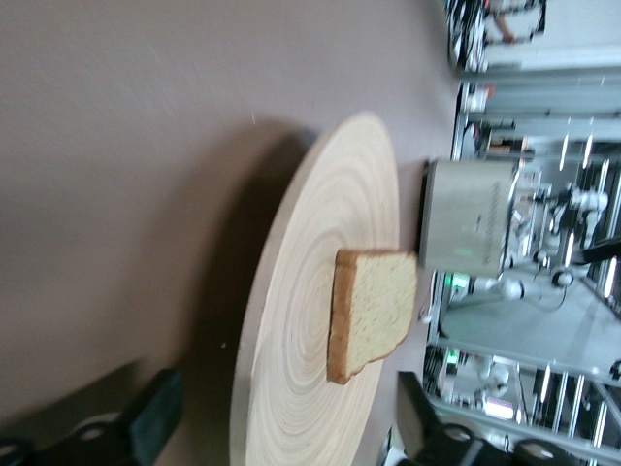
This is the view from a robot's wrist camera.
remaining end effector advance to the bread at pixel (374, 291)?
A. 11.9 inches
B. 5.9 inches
B.
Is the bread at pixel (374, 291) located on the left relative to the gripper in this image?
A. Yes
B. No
B.
